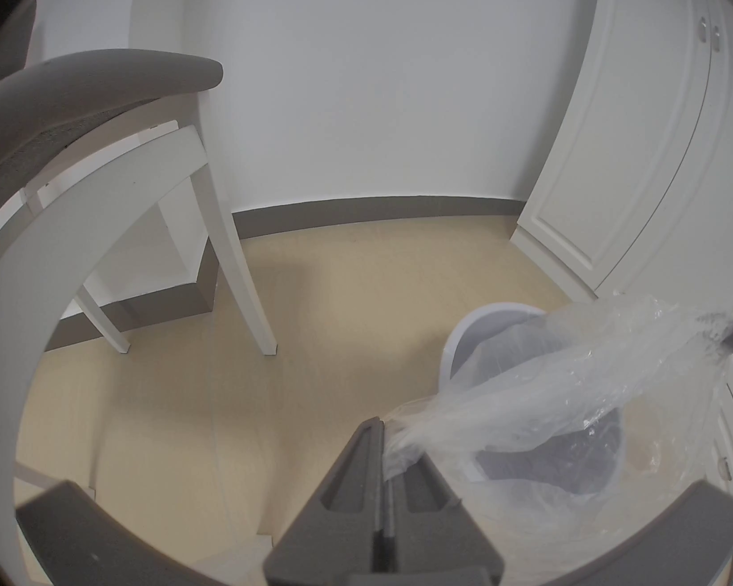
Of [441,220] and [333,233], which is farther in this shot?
[441,220]

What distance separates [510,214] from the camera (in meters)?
1.05

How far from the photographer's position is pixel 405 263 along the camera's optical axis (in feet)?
2.20

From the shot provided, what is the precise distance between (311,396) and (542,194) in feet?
3.12

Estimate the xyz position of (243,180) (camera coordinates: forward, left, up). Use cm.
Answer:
(56.6, 34.1, 31.3)

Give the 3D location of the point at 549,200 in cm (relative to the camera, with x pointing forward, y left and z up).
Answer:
(64.0, -63.9, 33.8)

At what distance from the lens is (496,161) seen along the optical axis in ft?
2.60

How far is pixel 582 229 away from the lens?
548 mm

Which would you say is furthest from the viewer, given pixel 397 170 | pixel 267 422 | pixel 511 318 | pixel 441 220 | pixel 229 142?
pixel 441 220

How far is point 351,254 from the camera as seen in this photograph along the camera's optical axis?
67.3cm

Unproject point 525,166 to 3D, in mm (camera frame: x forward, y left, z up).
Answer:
(847, -723, 600)

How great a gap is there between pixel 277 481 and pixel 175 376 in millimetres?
289

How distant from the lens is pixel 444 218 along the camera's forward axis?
35.82 inches

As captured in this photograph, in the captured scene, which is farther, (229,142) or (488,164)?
(488,164)

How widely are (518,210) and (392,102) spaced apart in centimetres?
89.3

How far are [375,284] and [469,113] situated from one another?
0.66 m

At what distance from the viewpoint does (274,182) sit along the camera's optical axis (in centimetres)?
60.4

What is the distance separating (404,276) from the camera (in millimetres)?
627

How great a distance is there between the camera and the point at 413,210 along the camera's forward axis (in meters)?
0.85

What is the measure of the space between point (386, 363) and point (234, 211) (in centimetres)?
60.2

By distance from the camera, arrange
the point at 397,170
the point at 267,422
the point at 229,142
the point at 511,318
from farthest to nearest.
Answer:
the point at 397,170 → the point at 229,142 → the point at 267,422 → the point at 511,318

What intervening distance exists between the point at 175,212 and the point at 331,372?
0.43m
